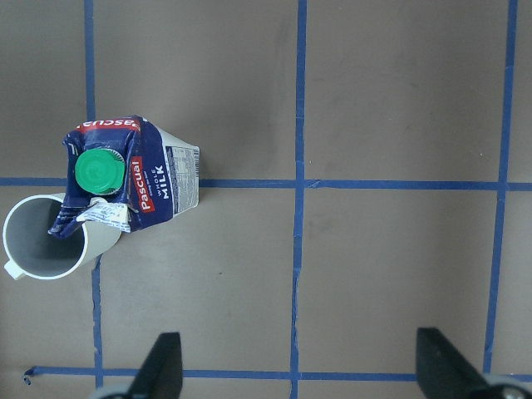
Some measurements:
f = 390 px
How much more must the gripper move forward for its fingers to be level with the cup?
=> 24.1 centimeters
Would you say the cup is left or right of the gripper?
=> Left
